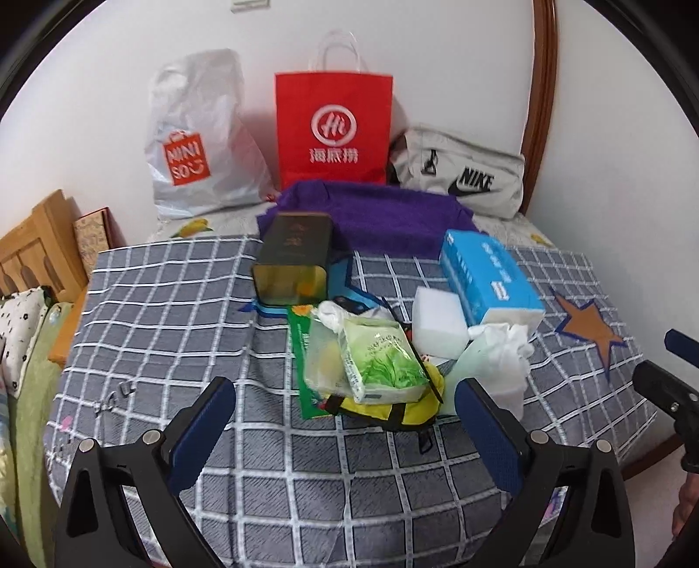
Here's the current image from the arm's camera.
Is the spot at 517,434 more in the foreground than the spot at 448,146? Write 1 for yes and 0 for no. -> 1
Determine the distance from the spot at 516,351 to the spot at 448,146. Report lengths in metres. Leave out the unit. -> 0.481
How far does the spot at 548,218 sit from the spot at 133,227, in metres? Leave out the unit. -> 1.251
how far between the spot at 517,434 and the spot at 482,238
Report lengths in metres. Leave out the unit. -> 0.326
